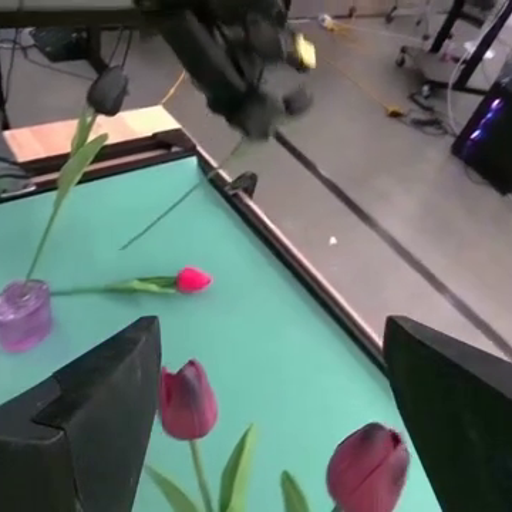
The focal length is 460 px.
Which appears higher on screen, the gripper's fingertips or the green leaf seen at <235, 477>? the gripper's fingertips
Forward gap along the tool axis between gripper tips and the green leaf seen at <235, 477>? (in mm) ~118 millimeters
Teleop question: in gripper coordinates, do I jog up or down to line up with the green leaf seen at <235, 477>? down
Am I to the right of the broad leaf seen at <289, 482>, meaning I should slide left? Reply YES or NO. NO
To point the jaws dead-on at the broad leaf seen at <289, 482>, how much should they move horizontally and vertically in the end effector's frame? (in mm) right 16 millimeters; down 142 millimeters
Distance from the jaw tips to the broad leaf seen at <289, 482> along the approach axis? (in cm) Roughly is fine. ~9 centimeters
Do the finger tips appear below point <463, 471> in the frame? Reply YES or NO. NO
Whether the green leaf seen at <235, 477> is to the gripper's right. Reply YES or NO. NO
